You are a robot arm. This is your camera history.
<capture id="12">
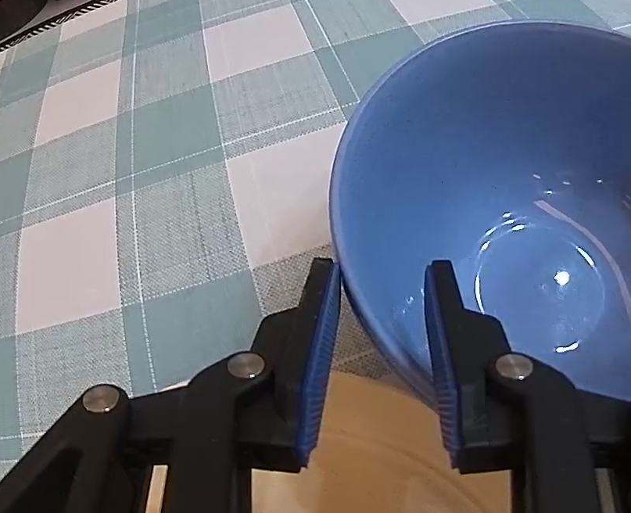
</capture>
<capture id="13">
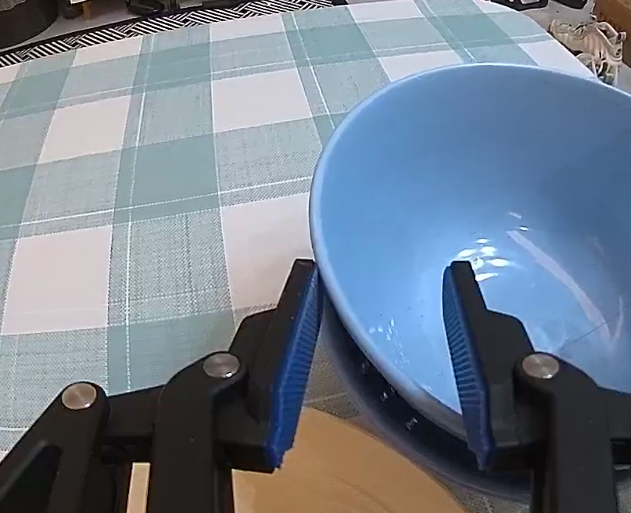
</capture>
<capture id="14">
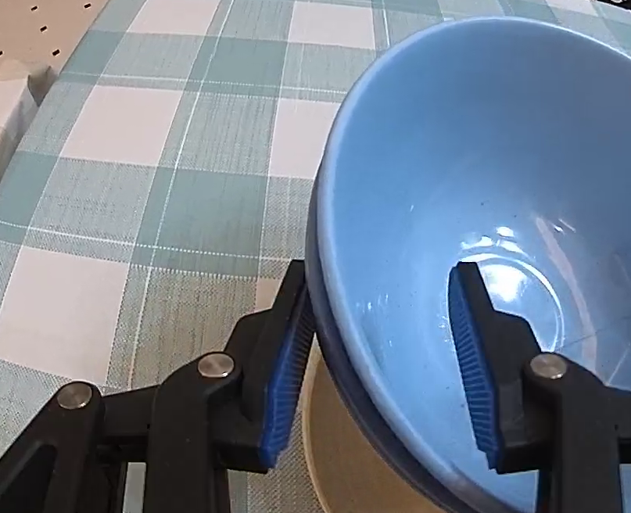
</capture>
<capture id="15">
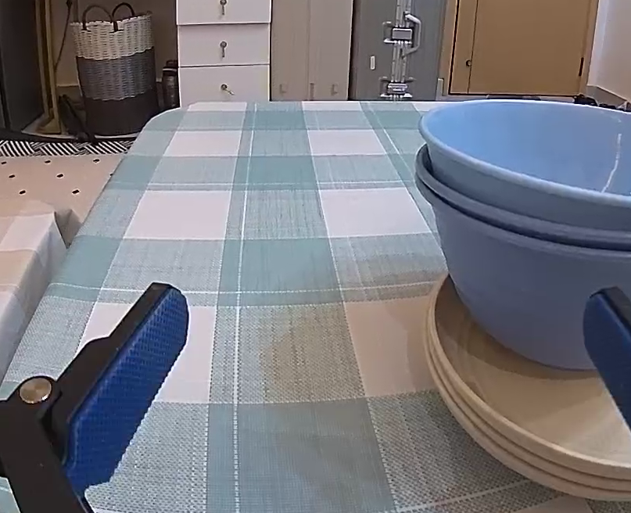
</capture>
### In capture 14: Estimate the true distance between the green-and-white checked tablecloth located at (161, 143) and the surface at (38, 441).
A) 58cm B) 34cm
B)

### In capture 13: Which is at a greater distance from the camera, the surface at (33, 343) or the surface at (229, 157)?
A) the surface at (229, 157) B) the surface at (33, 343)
A)

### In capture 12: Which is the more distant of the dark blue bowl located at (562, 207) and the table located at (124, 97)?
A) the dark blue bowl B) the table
B)

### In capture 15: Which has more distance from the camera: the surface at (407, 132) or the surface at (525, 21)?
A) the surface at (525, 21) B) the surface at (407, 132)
A)

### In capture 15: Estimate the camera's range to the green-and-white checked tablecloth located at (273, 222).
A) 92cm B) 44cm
B)

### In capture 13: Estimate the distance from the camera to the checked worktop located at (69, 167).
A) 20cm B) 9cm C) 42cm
C)

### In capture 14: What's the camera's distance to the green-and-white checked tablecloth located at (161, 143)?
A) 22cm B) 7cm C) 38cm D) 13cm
C)

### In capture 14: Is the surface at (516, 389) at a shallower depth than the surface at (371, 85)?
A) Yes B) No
A)

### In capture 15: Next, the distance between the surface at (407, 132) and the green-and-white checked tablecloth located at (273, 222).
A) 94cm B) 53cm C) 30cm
C)

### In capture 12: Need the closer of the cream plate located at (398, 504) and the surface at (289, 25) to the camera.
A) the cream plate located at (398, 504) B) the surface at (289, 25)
A)

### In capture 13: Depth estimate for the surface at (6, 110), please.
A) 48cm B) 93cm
A)

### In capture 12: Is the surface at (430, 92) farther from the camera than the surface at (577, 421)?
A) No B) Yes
B)

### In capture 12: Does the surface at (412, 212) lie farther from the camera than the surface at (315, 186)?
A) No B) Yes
A)

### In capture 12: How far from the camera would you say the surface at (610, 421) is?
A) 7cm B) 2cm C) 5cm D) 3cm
A)

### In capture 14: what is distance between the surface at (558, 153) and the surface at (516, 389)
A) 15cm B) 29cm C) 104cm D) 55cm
A)

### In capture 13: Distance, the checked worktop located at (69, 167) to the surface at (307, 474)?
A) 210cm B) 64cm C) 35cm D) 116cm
C)

